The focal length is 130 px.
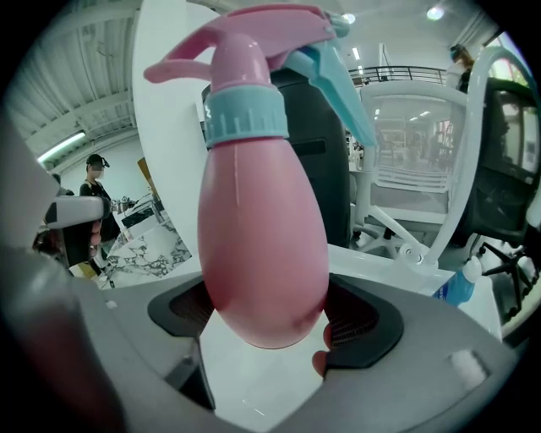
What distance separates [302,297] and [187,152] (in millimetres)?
567

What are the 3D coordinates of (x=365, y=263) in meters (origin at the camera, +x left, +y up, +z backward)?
(-0.182, -0.099, -0.204)

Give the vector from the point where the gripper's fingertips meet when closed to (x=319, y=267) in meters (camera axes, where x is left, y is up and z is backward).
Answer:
(-0.029, 0.027, 0.052)

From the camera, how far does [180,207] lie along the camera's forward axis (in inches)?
17.00

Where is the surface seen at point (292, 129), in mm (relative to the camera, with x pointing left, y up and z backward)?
(-67, 261, -360)

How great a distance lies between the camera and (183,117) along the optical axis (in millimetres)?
364

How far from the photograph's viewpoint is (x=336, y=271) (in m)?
0.22

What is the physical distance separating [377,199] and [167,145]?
833 millimetres

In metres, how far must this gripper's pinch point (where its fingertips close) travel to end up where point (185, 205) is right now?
0.48

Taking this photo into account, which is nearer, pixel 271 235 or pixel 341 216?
pixel 271 235

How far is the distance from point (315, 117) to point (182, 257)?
1.00m

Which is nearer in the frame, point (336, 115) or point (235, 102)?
point (235, 102)

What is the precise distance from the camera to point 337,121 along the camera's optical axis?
0.33 metres

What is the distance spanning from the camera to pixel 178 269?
0.28 metres

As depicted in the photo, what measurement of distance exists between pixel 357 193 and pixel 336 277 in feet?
1.78

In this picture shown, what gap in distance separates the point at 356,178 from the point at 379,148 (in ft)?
0.51

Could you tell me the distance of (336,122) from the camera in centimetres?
33.0

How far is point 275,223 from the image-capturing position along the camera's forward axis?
43mm

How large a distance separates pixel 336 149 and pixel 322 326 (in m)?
0.46

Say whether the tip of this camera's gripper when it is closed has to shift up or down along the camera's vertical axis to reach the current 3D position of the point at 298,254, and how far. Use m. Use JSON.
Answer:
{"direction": "up", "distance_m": 0.037}

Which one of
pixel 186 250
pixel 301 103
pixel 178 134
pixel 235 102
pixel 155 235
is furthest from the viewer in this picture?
pixel 186 250

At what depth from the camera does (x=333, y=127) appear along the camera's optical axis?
33.4cm

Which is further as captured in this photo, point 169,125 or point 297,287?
point 169,125

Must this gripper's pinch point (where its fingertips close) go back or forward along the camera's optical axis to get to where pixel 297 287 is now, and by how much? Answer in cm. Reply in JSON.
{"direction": "back", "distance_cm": 5.7}

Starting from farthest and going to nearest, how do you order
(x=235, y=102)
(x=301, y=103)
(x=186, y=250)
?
(x=186, y=250)
(x=301, y=103)
(x=235, y=102)

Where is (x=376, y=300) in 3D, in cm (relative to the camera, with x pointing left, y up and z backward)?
(-4.3, -3.6, -3.7)

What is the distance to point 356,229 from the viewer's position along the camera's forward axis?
0.83m
